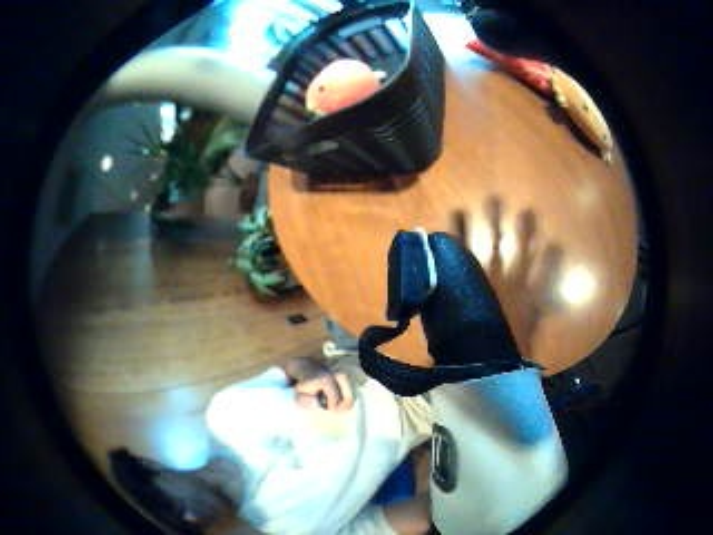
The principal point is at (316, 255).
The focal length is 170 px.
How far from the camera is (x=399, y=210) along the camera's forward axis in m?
0.237

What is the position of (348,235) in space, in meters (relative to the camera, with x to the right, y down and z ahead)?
(0.056, -0.037, 0.299)

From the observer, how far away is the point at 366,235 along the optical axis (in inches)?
10.81

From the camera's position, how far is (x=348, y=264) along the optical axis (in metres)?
0.293

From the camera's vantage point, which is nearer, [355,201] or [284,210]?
[355,201]

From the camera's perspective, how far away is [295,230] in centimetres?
40.4

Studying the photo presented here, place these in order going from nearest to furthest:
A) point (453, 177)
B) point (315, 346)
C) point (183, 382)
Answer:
point (453, 177) → point (183, 382) → point (315, 346)

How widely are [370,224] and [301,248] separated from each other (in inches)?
6.58

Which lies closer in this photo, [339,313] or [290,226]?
[339,313]

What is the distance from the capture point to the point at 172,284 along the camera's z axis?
0.948 meters

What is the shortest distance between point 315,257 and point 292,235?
95 mm

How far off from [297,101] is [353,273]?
0.434m

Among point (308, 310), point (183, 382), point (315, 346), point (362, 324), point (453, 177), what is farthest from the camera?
point (308, 310)

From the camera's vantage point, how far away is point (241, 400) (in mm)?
299

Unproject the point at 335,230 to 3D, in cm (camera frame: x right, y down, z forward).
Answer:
(3.5, -4.8, 32.2)

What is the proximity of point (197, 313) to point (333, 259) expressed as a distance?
2.863 feet

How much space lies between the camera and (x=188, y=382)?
1.380 feet

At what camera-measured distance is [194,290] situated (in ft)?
3.174

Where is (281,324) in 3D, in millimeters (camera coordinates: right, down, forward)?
(-191, 378, 904)

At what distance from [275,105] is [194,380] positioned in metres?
0.878

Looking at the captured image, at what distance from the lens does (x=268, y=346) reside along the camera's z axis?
72.1cm

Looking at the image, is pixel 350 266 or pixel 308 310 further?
pixel 308 310

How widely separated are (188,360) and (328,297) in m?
0.651
